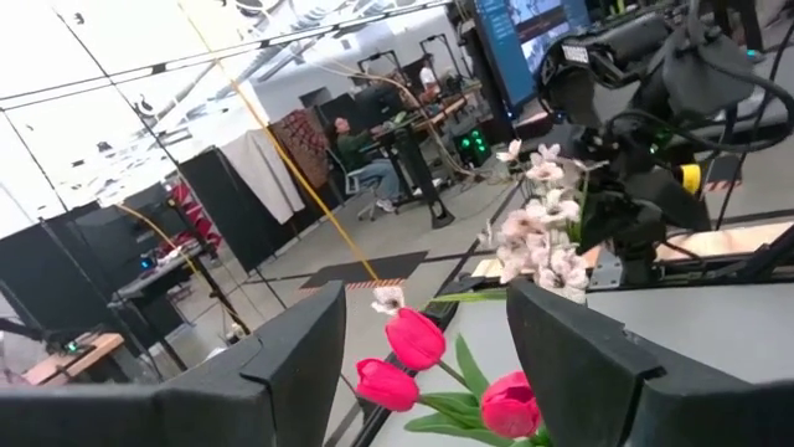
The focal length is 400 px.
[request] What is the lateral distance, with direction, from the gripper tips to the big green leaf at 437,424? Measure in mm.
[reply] 17 right
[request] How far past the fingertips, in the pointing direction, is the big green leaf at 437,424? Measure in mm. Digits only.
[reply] 134
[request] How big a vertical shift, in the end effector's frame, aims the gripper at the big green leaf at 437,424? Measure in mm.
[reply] 184 down
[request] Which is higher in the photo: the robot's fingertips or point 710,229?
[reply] point 710,229
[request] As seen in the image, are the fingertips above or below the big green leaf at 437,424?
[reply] above
